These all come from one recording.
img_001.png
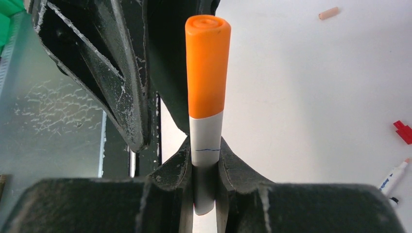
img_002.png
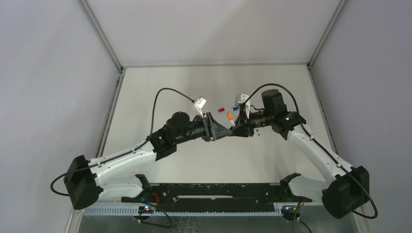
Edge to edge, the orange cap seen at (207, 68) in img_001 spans 12 mm.
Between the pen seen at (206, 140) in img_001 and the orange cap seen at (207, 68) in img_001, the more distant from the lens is the pen.
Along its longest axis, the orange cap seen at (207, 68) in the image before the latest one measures 32 mm.
